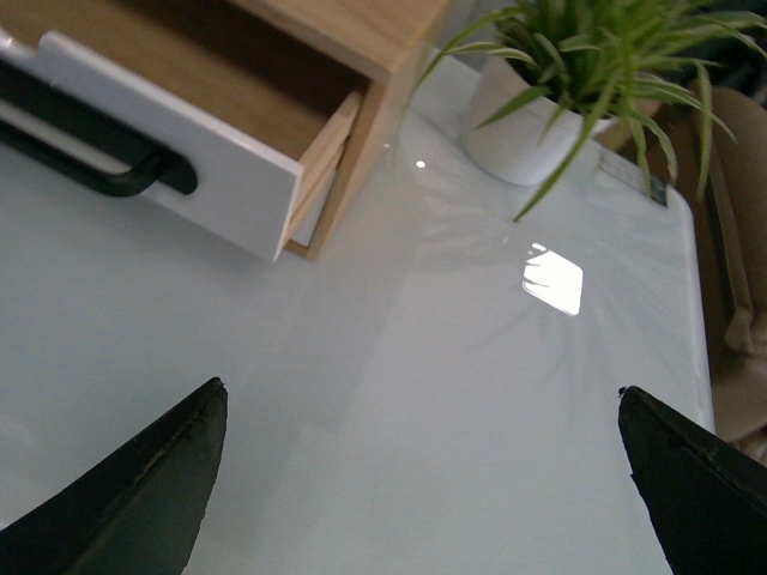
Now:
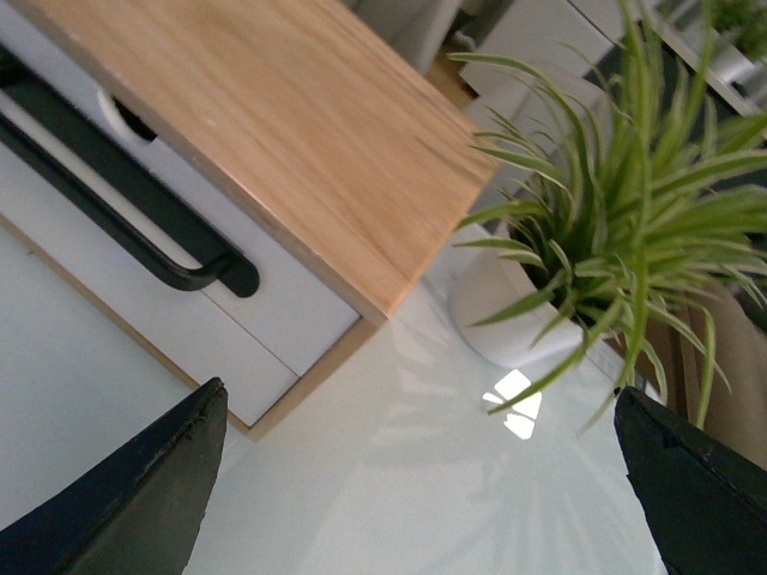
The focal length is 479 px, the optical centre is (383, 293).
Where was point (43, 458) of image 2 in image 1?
[155, 288]
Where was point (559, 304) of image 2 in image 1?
[557, 99]
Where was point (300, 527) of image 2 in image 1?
[369, 319]
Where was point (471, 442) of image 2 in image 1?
[503, 248]
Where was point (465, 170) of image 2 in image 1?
out of view
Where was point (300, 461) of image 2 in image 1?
[356, 274]
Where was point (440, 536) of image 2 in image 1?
[490, 318]
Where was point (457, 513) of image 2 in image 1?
[501, 301]
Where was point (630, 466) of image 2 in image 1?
on the gripper
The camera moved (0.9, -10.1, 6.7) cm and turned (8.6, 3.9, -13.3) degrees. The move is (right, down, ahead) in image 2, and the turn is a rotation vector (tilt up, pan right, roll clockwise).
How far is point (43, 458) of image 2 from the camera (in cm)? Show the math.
Same point in image 1: (155, 288)
Lens distortion: small
With the camera's turn undone = (155, 288) rotated by (-8.6, -3.9, 13.3) degrees = (113, 302)
Disparity in y = 302 - 458 = -156 px
Pixels from centre = 302 - 293 = 9 px
Depth = (focal length * move down - pixels from centre * move ahead) / disparity = (479 * (-10.1) - 9 * 6.7) / (-156) = (-4837.9 - 60.3) / (-156) = -4898.2 / (-156) = 31.4 cm
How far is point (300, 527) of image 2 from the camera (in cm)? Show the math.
Same point in image 1: (369, 319)
Lens distortion: small
With the camera's turn undone = (369, 319) rotated by (-8.6, -3.9, 13.3) degrees = (322, 384)
Disparity in y = 384 - 527 = -143 px
Pixels from centre = 384 - 293 = 91 px
Depth = (focal length * move down - pixels from centre * move ahead) / disparity = (479 * (-10.1) - 91 * 6.7) / (-143) = (-4837.9 - 609.7) / (-143) = -5447.6 / (-143) = 38.1 cm
